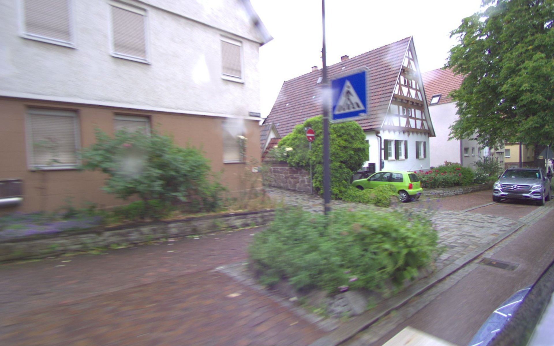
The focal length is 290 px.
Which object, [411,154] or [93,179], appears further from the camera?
[411,154]

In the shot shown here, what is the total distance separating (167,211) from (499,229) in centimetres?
837

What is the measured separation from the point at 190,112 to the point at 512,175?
52.2 ft

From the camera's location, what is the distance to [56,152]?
252 inches

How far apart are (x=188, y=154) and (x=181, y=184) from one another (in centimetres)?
90

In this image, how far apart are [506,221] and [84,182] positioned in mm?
11653

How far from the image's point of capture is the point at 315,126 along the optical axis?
46.5 ft

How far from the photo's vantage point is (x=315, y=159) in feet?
44.8

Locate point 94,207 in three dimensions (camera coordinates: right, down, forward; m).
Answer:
(-4.13, 0.83, 6.63)

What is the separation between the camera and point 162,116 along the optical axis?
309 inches

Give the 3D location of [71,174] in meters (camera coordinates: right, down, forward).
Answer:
(-4.52, 0.11, 6.42)

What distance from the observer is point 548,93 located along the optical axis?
15.3m

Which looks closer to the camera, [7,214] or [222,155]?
[7,214]

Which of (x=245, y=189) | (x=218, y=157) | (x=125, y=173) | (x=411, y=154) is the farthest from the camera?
(x=411, y=154)

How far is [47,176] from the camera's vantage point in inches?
241

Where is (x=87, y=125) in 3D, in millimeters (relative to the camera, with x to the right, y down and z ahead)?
(-4305, -985, 6636)

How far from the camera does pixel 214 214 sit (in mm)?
6968

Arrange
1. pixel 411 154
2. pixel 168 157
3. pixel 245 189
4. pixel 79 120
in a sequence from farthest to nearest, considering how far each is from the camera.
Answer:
pixel 411 154 > pixel 245 189 > pixel 79 120 > pixel 168 157

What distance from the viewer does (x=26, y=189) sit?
5.86 m

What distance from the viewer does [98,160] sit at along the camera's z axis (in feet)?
16.7

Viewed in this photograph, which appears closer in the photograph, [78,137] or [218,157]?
[78,137]

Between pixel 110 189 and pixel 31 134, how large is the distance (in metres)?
2.77

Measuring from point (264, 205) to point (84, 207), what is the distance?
4356mm
